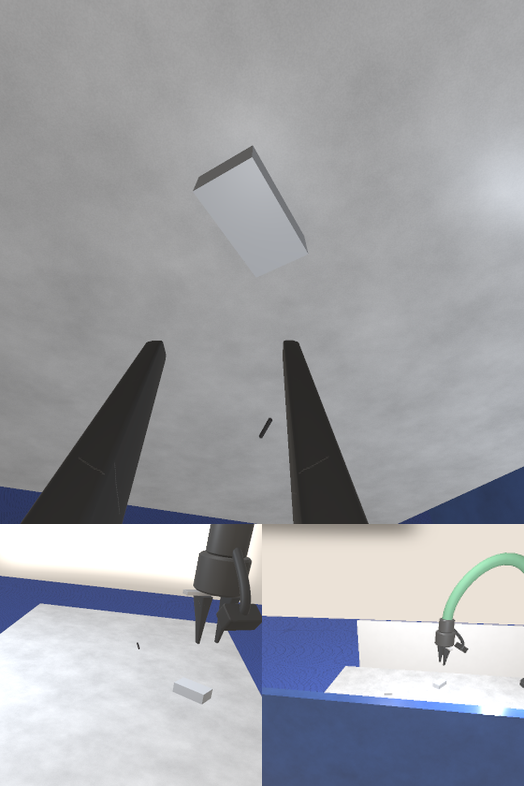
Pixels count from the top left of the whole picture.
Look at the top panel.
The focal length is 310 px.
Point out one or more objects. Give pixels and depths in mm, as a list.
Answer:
- block (251, 213): 154 mm

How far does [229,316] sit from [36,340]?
147 millimetres

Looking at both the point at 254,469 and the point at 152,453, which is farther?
the point at 254,469

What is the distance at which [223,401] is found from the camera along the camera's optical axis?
28.5 centimetres

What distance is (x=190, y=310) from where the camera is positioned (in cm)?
21.8

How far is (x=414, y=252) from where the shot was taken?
7.53 inches

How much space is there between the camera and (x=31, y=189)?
0.166 meters

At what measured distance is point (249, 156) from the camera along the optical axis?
0.463 ft

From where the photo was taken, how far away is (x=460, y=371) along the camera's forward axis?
0.262 metres

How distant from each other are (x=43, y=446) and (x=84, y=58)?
37.7 cm

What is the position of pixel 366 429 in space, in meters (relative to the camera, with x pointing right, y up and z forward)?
(0.105, -0.168, 0.316)

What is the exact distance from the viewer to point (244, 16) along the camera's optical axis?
0.125 meters

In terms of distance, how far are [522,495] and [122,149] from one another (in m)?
0.752

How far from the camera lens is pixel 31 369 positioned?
0.255 metres

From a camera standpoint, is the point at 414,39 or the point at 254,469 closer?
the point at 414,39

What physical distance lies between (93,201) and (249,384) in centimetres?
18.7

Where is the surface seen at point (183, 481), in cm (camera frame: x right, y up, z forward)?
(-9.7, -26.9, 38.7)
